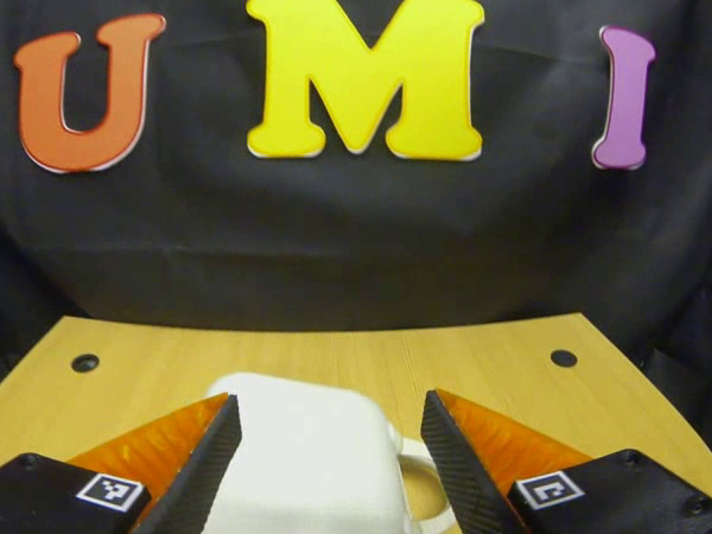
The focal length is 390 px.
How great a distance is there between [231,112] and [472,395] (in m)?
0.60

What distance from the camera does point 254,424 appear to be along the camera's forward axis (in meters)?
0.30

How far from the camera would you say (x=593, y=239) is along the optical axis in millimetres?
625

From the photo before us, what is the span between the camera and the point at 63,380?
1.499 feet

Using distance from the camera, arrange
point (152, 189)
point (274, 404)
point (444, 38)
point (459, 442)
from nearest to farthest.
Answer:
point (459, 442)
point (274, 404)
point (444, 38)
point (152, 189)

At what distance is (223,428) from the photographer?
0.12 metres

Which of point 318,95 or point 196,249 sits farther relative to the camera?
point 196,249

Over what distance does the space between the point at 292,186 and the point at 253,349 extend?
31.5 centimetres

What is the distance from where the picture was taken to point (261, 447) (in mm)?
274

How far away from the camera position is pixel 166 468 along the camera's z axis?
86mm

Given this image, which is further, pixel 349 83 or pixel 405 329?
pixel 405 329

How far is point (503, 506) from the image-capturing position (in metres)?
0.07

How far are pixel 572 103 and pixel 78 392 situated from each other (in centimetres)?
96.3

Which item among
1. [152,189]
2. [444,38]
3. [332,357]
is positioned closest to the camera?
[444,38]

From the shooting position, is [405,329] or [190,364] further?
[405,329]

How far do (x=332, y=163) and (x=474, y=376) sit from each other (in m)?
0.44

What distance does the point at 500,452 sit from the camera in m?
0.10

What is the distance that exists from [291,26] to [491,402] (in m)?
0.70

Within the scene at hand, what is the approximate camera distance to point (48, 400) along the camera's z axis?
406mm

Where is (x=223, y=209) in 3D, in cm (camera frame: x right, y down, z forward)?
(-20.4, -9.9, 54.8)

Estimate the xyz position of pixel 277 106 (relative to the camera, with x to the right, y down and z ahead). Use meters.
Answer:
(-0.112, -0.260, 0.485)

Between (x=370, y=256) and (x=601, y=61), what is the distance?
58.2 cm

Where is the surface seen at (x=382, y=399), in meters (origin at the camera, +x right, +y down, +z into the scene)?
(0.041, 0.226, 0.534)
